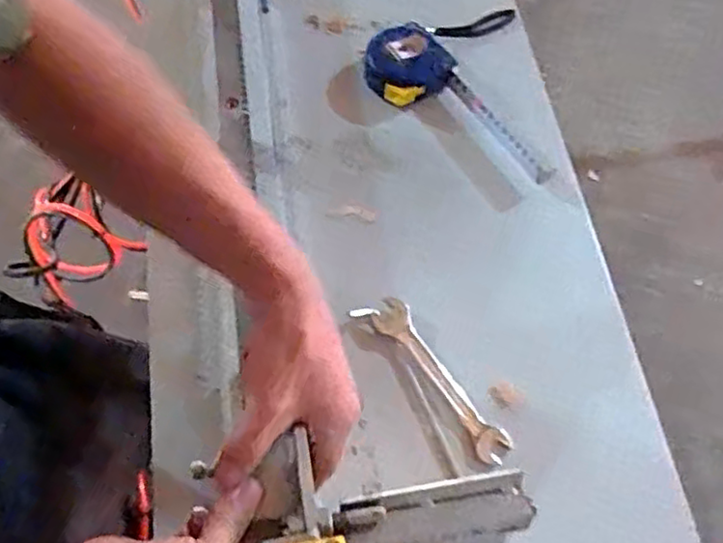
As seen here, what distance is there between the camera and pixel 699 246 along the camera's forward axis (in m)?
1.666

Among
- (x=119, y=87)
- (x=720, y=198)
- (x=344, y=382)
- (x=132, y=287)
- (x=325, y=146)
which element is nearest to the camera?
(x=119, y=87)

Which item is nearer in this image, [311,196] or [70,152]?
[70,152]

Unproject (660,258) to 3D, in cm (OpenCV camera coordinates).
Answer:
(72.7, -3.2, 169.1)

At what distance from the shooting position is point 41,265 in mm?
1130

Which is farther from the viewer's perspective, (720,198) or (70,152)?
(720,198)

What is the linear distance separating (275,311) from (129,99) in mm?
147

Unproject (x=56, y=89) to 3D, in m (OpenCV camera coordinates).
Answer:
(-0.169, -0.101, 0.368)

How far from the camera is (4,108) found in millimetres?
385

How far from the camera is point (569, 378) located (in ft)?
1.857

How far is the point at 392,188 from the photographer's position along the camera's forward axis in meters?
0.624

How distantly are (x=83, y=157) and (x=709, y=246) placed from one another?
63.52 inches

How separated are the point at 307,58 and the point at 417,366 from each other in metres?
0.333

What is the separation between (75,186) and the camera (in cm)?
137.4

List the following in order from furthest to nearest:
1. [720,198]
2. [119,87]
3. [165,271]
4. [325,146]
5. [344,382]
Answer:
[720,198] > [325,146] > [165,271] > [344,382] > [119,87]

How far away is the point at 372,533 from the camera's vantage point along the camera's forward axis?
414mm

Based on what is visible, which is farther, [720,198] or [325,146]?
[720,198]

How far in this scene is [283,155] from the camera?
0.628 m

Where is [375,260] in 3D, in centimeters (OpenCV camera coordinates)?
(1.2, -1.0, 59.5)

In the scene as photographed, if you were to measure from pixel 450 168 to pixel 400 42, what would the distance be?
13.3 cm

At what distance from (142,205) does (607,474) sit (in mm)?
396

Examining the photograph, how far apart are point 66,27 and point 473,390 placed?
0.386 meters

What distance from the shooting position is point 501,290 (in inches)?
23.38
